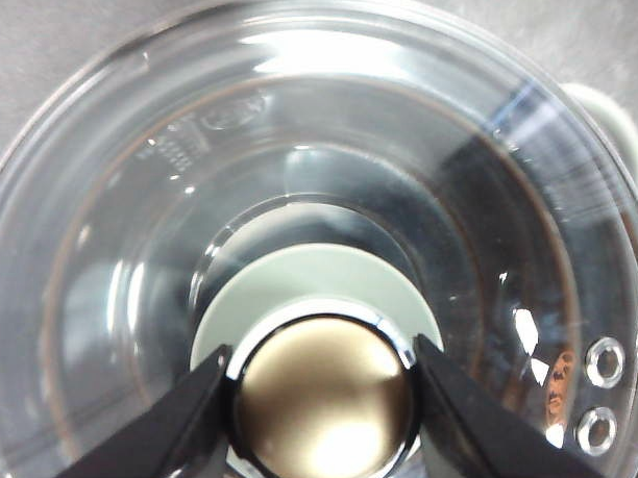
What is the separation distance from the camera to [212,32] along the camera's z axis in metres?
0.170

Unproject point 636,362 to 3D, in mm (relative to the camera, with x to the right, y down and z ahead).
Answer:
(115, 45, 169)

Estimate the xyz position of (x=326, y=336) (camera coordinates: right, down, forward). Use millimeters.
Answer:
(2, 22, 108)

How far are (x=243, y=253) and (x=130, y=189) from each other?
8.1cm

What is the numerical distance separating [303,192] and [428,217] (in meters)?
0.072

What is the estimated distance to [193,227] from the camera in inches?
9.86

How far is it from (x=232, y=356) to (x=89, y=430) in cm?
12.0

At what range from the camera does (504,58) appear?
175mm

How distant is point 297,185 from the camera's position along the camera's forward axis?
0.267m

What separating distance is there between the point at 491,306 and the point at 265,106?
15.4cm

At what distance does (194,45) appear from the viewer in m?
0.170

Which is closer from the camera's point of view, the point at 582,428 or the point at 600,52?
the point at 582,428

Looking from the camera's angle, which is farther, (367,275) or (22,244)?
(22,244)

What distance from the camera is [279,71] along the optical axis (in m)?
0.181

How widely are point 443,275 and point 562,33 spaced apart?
0.663 feet

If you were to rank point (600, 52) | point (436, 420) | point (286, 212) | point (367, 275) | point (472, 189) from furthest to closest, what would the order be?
point (600, 52)
point (286, 212)
point (472, 189)
point (367, 275)
point (436, 420)

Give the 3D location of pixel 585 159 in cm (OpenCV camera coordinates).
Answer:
(10.1, -3.0, 17.7)

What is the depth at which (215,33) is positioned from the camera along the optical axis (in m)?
0.170

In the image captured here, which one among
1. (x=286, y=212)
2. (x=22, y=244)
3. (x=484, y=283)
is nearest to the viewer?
(x=22, y=244)

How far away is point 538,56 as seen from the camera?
0.327 m

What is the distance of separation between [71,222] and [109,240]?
24mm

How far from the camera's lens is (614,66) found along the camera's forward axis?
0.330 m

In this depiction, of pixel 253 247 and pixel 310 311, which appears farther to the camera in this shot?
pixel 253 247
